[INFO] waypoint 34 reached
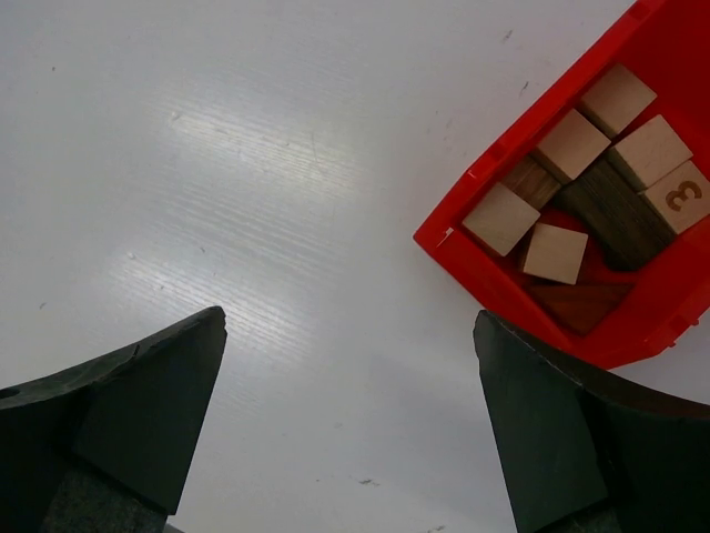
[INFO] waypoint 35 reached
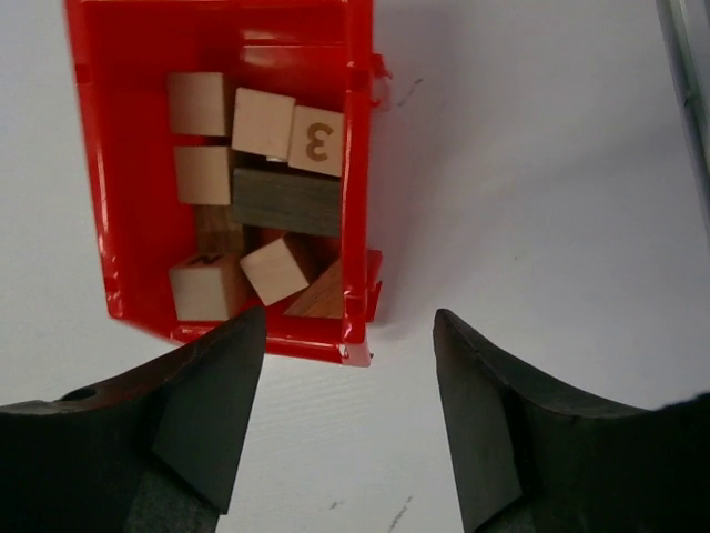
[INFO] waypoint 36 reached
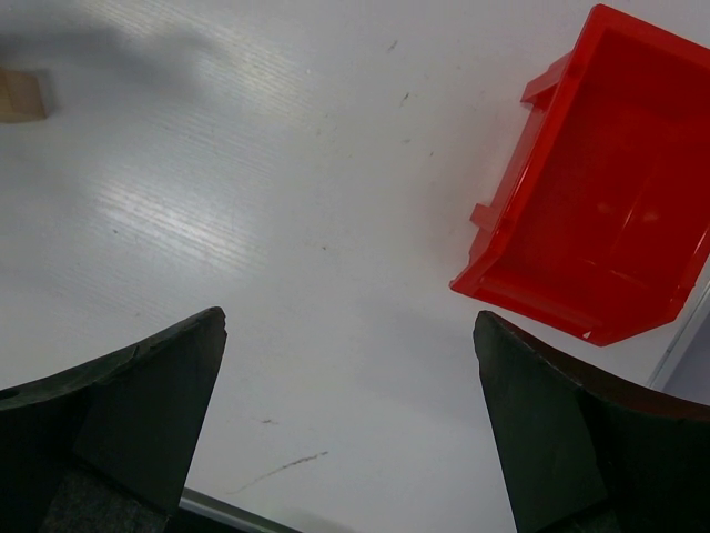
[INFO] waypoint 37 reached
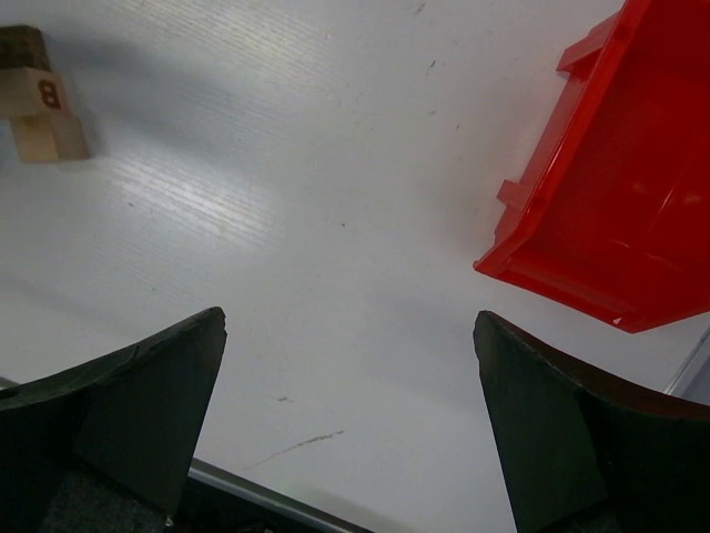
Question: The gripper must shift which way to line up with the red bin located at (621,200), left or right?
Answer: right

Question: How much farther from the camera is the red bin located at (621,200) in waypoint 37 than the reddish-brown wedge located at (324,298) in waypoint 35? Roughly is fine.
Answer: 6 cm

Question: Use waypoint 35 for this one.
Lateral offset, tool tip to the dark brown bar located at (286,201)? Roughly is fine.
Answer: left by 3 cm

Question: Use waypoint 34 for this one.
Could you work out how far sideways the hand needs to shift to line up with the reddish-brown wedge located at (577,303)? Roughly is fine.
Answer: right by 13 cm

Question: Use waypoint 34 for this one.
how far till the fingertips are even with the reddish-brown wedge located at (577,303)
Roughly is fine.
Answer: 6 cm

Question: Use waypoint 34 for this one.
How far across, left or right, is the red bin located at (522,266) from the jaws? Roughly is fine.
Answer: right by 10 cm

